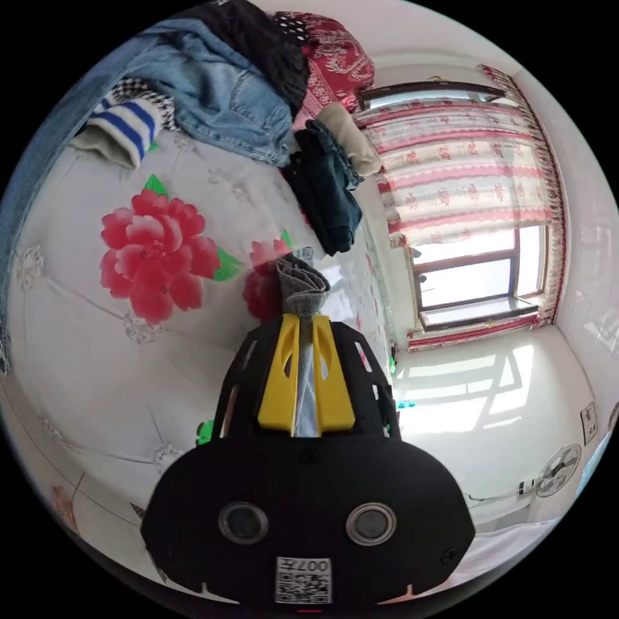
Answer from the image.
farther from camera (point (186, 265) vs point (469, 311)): point (469, 311)
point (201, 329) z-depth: 15.7 centimeters
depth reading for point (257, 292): 23.7 centimeters
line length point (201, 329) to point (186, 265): 6.5 centimeters
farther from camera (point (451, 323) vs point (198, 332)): point (451, 323)
